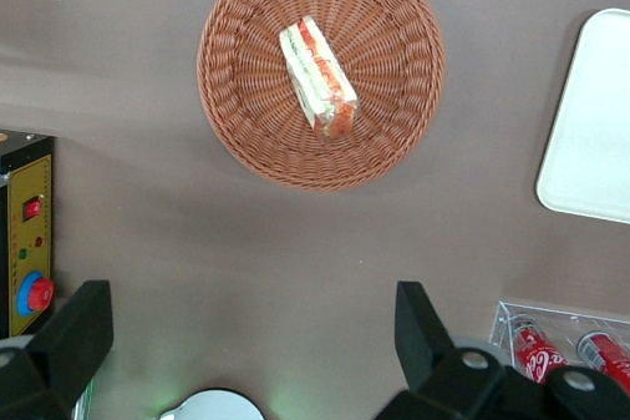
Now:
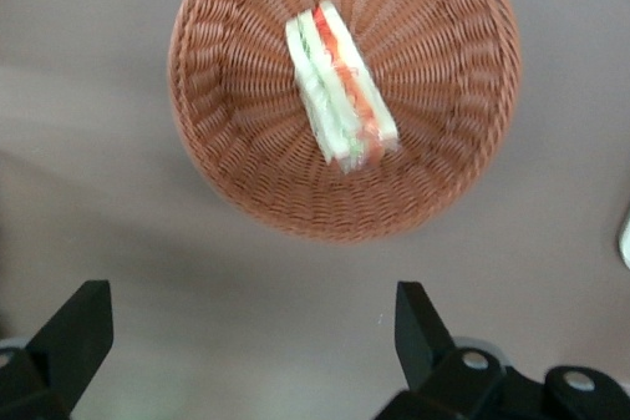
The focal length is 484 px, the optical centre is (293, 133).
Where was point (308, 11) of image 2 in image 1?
[294, 24]
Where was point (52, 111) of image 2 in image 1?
[107, 106]
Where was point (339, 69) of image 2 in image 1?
[317, 59]
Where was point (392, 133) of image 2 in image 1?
[354, 99]
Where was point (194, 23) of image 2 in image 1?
[215, 34]
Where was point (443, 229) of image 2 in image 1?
[404, 184]
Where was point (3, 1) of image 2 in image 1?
[72, 26]
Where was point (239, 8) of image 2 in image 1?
[246, 24]
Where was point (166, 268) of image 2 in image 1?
[193, 227]
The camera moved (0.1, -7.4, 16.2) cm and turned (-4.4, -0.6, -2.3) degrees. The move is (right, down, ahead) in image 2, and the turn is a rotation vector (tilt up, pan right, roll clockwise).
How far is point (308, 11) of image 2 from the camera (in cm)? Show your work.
Same point in image 1: (294, 24)
Lens distortion: small
Without the rotation = (294, 24) rotated by (4.4, 0.6, 2.3) degrees = (304, -16)
Disparity in y = -16 - 11 = -27 px
Pixels from centre = -16 - 133 = -149 px
Depth = (focal length × move down - pixels from centre × move ahead) / disparity = (484 × (-7.4) - (-149) × 16.2) / (-27) = (-3581.6 - (-2413.8)) / (-27) = -1167.8 / (-27) = 43.3 cm
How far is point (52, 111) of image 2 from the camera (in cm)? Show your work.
Same point in image 1: (107, 106)
Lens distortion: small
Without the rotation = (107, 106) rotated by (4.4, 0.6, 2.3) degrees = (113, 61)
Disparity in x = 113 - 52 = 61 px
Pixels from centre = 113 - 293 = -180 px
Depth = (focal length × move right - pixels from centre × move ahead) / disparity = (484 × 0.1 - (-180) × 16.2) / 61 = (48.4 - (-2916)) / 61 = 2964.4 / 61 = 48.6 cm
